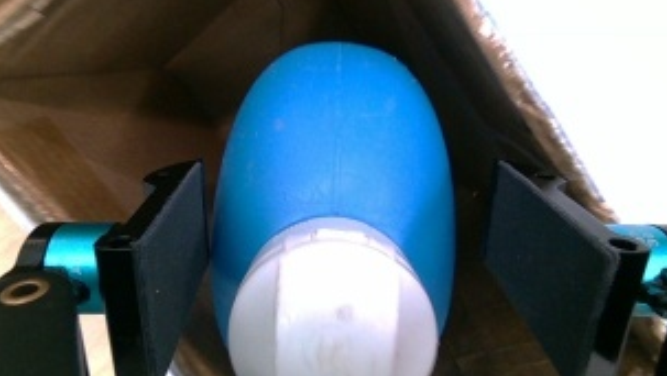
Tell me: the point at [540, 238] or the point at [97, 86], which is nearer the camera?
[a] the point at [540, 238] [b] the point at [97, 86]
[a]
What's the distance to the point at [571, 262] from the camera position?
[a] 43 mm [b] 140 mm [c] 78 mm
[c]
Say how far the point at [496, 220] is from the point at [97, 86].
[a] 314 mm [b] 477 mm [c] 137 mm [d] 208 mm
[c]
